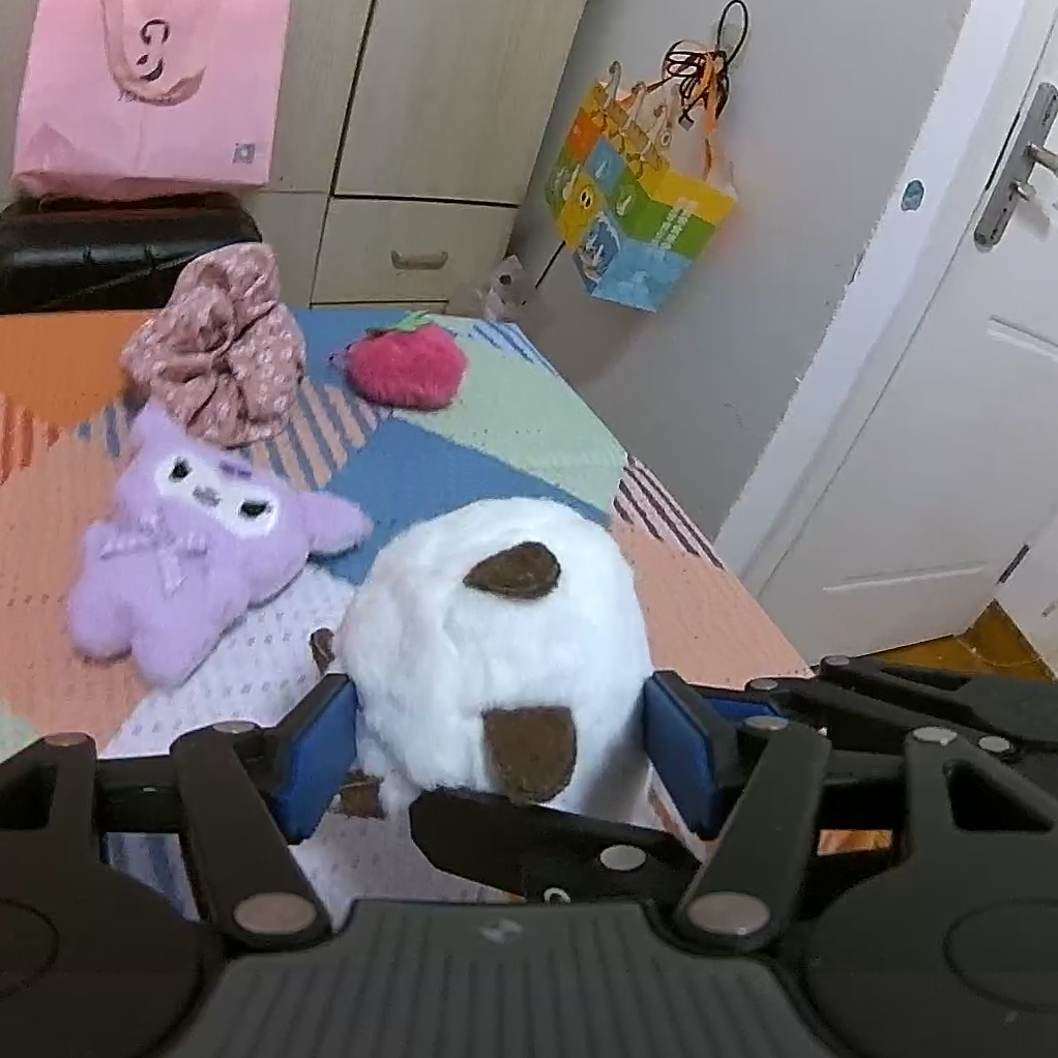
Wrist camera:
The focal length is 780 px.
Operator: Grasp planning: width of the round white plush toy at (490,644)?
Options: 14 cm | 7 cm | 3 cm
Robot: 7 cm
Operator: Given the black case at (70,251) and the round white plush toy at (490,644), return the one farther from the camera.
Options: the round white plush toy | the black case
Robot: the black case
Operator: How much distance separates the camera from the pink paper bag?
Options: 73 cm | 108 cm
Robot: 73 cm
